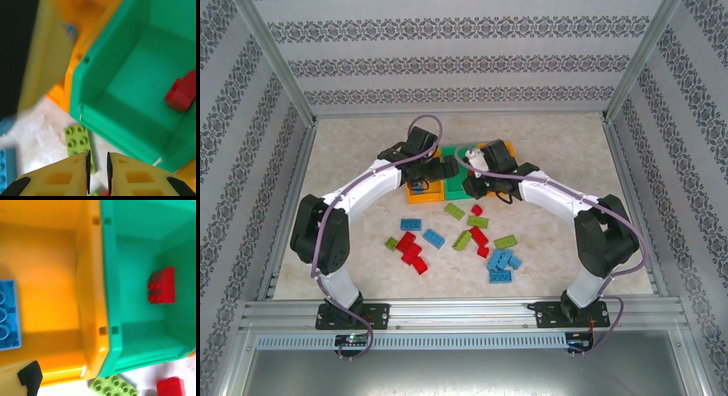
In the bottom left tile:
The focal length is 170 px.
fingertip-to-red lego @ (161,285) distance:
14.5 cm.
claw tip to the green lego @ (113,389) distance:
13.9 cm.
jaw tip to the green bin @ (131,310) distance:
14.2 cm.
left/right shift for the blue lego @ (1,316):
Left: 11.4 cm.
